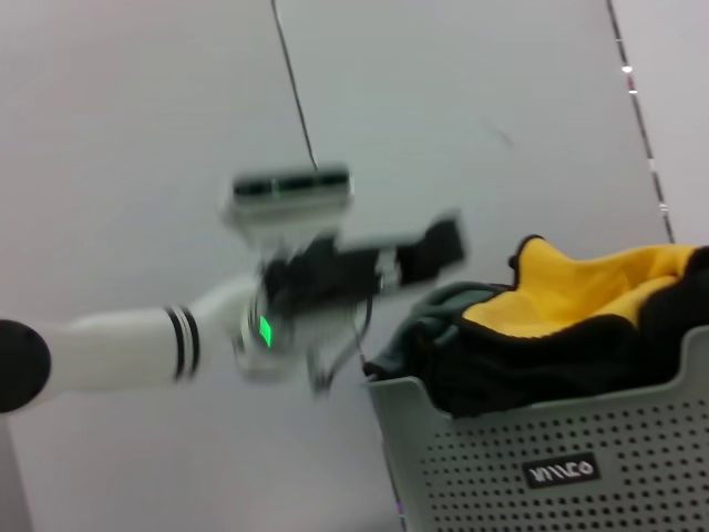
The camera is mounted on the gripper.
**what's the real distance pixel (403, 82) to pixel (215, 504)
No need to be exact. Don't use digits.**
Twenty inches.

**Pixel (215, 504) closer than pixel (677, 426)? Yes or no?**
No.

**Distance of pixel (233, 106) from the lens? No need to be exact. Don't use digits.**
Thirty inches.

